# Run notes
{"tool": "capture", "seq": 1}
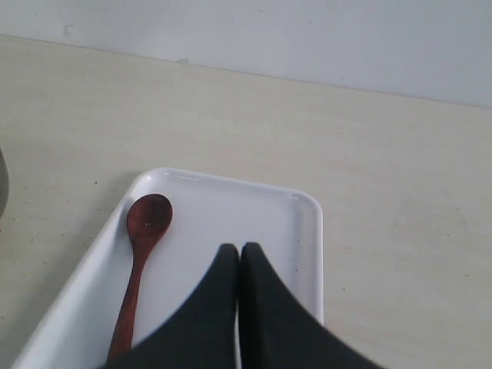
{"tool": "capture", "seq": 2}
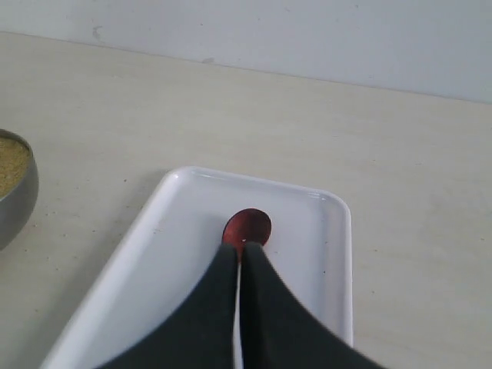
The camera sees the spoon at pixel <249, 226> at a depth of 0.36m.
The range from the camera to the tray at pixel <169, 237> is 0.36m.
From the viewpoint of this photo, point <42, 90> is 0.58m away.
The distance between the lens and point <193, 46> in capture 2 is 0.69m.
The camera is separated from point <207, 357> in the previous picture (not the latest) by 0.06m.
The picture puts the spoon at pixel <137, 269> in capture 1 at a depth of 0.33m.
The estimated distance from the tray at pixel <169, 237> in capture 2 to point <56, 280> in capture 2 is 0.10m.
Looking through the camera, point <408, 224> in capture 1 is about 0.41m away.
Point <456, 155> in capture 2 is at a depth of 0.52m.
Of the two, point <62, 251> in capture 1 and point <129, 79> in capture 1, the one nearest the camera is point <62, 251> in capture 1.
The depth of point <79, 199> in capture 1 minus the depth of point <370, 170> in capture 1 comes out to -0.10m.
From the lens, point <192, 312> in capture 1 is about 0.08m away.
